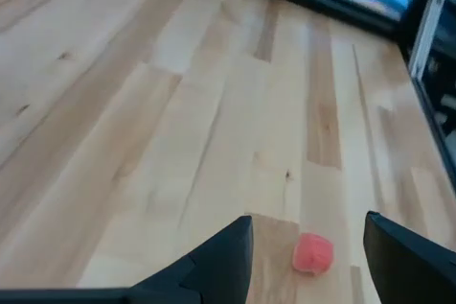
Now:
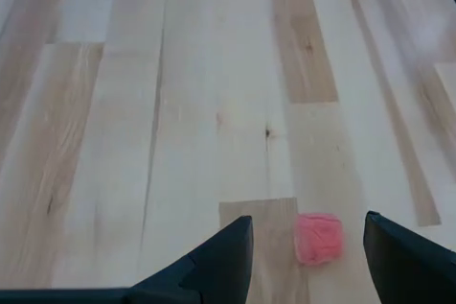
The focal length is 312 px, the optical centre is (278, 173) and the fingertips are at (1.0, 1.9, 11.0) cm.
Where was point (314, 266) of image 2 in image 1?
[303, 275]
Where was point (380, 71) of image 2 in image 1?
[374, 161]
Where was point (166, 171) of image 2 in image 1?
[209, 178]
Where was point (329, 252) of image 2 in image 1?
[318, 265]
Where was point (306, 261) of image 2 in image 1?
[300, 268]
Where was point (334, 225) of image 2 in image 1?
[326, 245]
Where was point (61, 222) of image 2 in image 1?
[124, 189]
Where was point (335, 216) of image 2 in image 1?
[328, 240]
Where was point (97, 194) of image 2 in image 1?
[154, 177]
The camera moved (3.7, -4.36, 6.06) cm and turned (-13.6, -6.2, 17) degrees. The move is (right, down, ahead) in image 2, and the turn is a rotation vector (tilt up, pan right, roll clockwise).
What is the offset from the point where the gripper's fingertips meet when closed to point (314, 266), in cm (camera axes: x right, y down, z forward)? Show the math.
Same point in image 1: (303, 275)
Lens distortion: small
Without the rotation = (303, 275) rotated by (13.6, 6.2, -17) degrees = (353, 183)
Shift in y = 183 − 266 = -83 px
Pixels from centre = 183 − 173 = 10 px
Depth = (focal length × move down − pixels from centre × move ahead) ÷ shift = (312 × (-4.36) − 10 × 6.06) ÷ (-83) = (-1360.32 − 60.6) ÷ (-83) = -1420.92 ÷ (-83) = 17.1 cm
Right of the camera = (x − centre x) × depth ÷ focal length = (314 − 278) × 17.1 ÷ 312 = 2.0 cm
Down from the camera = (y − centre y) × depth ÷ focal length = (266 − 173) × 17.1 ÷ 312 = 5.1 cm
Offset = (right, down, depth) − fingertips = (2.0, 5.1, 17.1) − (1.0, 1.9, 11.0) = (1.0, 3.2, 6.1) cm
Is that point where the fingertips would close? no
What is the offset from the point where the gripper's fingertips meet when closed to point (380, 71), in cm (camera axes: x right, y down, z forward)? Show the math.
Same point in image 1: (374, 161)
Lens distortion: small
Without the rotation = (374, 161) rotated by (13.6, 6.2, -17) degrees = (398, 48)
Shift in y = 48 − 71 = -23 px
Pixels from centre = 48 − 173 = -125 px
Depth = (focal length × move down − pixels from centre × move ahead) ÷ shift = (312 × (-4.36) − (-125) × 6.06) ÷ (-23) = (-1360.32 − (-757.5)) ÷ (-23) = -602.82 ÷ (-23) = 26.2 cm
Right of the camera ≈ 8.7 cm
Down from the camera ≈ -8.7 cm
Offset = (right, down, depth) − fingertips = (8.7, -8.7, 26.2) − (1.0, 1.9, 11.0) = (7.7, -10.6, 15.2) cm
Is that point where the fingertips would close? no
